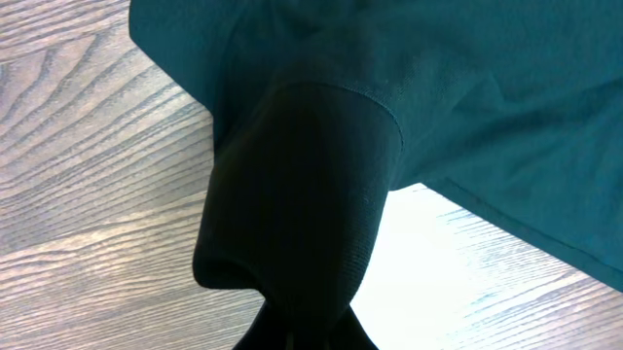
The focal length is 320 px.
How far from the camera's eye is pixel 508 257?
0.266 m

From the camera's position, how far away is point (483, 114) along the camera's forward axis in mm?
224

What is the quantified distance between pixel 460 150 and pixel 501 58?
0.220ft

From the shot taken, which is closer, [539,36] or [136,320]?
[539,36]

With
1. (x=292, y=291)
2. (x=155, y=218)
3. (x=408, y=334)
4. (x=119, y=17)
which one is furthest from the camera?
(x=408, y=334)

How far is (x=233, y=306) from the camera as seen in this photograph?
0.874 feet

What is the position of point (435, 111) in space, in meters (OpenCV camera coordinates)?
(0.084, -0.044, 0.216)

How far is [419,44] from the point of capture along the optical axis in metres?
0.207

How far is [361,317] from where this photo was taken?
277 millimetres

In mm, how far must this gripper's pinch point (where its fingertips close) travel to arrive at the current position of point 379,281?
189

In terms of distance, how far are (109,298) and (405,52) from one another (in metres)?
0.296

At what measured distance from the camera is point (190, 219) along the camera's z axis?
0.239m

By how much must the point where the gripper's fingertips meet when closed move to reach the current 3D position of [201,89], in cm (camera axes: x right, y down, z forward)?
(-7.3, -9.1, 11.5)

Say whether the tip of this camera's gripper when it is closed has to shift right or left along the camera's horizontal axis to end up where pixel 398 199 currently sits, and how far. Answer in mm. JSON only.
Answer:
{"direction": "right", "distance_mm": 67}

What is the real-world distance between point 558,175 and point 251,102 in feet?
0.785

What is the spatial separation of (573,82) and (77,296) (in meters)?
0.411

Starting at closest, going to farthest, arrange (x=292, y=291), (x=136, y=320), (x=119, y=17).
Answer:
1. (x=292, y=291)
2. (x=119, y=17)
3. (x=136, y=320)

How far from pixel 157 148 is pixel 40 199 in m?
0.097

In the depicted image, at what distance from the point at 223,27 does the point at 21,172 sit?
17.6cm

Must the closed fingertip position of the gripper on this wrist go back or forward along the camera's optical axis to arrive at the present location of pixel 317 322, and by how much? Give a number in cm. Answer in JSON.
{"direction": "back", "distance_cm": 2.5}

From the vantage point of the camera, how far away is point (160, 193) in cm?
23.2

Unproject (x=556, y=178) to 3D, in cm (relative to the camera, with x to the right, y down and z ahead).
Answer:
(19.0, 0.2, 24.4)

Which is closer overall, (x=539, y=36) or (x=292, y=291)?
(x=292, y=291)

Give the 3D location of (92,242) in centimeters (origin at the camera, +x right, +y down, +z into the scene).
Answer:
(-16.9, 5.1, 24.1)

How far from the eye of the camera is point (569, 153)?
0.779 feet

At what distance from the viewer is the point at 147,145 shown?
0.722 ft

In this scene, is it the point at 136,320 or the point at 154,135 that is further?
the point at 136,320
